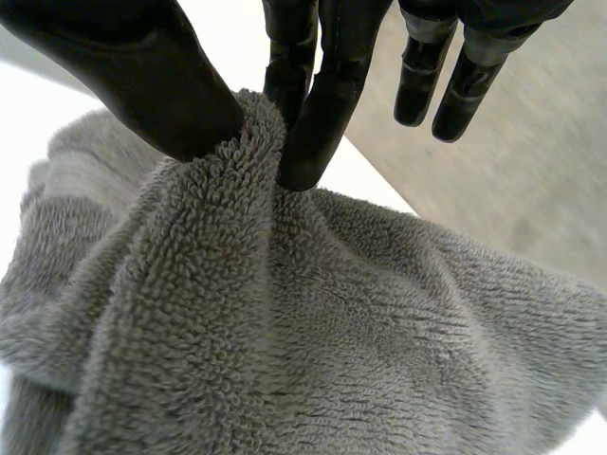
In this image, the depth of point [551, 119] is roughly 59.1 cm.
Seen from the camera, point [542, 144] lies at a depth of 59.6 cm.
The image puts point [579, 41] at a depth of 58.1 cm.
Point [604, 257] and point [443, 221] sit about 24.5 cm from each other.
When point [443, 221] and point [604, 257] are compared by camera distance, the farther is point [443, 221].
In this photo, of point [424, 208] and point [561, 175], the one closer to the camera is point [561, 175].
